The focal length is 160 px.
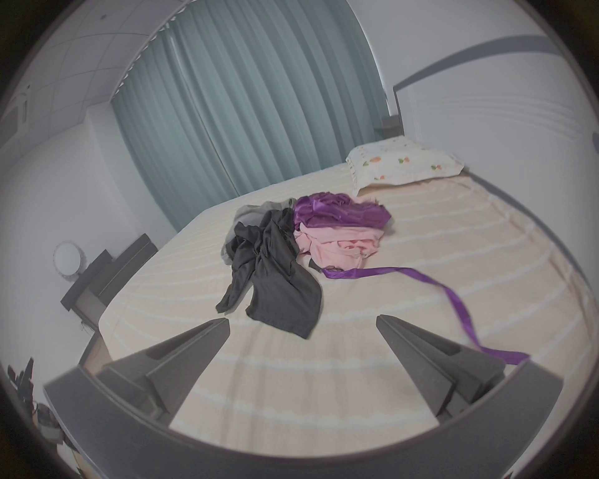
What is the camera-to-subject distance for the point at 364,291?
0.881ft

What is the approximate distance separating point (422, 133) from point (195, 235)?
1468mm

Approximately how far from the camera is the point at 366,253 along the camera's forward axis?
0.318m

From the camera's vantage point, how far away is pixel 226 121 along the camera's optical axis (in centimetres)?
129.7

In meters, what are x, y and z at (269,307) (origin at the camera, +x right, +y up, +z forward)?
(-0.058, -0.131, 0.299)

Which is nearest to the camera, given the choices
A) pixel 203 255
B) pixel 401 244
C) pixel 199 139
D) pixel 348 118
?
pixel 401 244

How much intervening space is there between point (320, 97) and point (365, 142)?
56.1cm

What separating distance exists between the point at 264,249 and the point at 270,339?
0.776 feet

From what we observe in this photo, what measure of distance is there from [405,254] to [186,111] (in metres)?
2.236

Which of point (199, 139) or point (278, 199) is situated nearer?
point (278, 199)

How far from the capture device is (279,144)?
138.5 cm

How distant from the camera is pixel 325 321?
25.1cm

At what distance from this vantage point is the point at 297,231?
0.421 m

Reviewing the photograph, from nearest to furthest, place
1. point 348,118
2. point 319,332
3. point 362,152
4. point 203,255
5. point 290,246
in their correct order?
point 319,332 → point 290,246 → point 203,255 → point 362,152 → point 348,118

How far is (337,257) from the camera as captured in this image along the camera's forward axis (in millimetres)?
319

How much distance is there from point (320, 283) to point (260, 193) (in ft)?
3.384

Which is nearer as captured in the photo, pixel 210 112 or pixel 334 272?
pixel 334 272

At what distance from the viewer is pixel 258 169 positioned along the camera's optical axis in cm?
156.6

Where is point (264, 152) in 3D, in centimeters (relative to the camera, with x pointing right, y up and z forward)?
(-34.4, 85.8, 145.1)

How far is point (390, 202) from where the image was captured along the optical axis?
46.1cm

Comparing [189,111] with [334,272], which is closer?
[334,272]

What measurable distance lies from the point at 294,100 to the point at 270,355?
5.387 ft

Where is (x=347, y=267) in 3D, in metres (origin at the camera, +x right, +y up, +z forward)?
(0.095, -0.055, 0.309)
